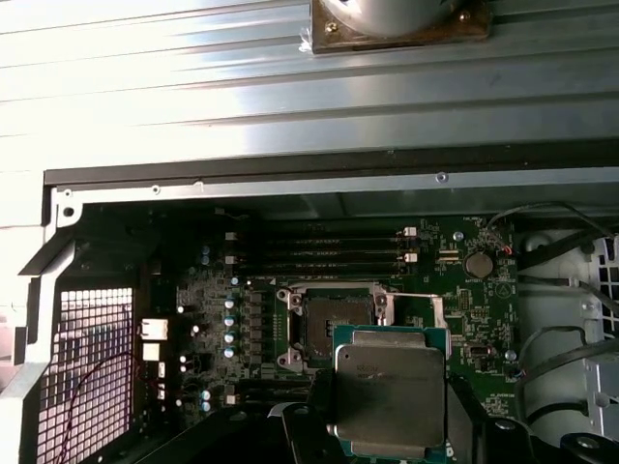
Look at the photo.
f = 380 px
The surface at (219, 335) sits 331 mm from the camera.
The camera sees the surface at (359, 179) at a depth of 176 mm.
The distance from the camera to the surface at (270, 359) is 323 mm.
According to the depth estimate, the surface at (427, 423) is 147 mm from the camera.
